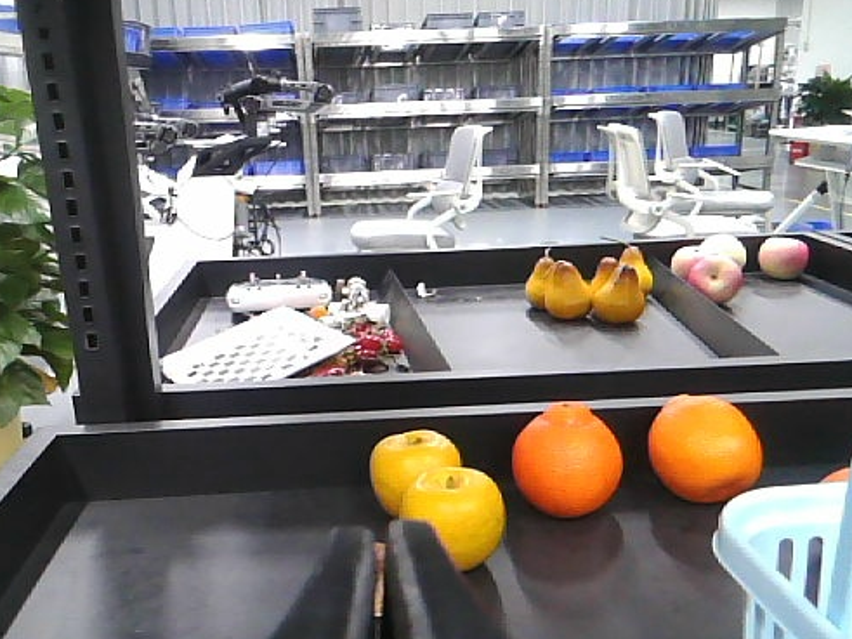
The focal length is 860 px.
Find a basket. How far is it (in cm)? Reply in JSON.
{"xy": [847, 638], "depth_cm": 35.5}
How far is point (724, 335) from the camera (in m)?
1.16
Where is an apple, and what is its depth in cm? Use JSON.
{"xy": [783, 256], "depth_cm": 148.7}
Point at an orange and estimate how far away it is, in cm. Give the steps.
Location: (566, 455)
Edges: (528, 424), (606, 503)
Apparent span = √((606 - 528)² + (503 - 424)²) = 111 px
True span ≈ 9.1 cm
Depth = focal length · true span / apparent span = 860 · 9.1 / 111 = 70.5 cm
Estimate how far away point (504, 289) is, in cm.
152.2
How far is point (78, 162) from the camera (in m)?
0.74
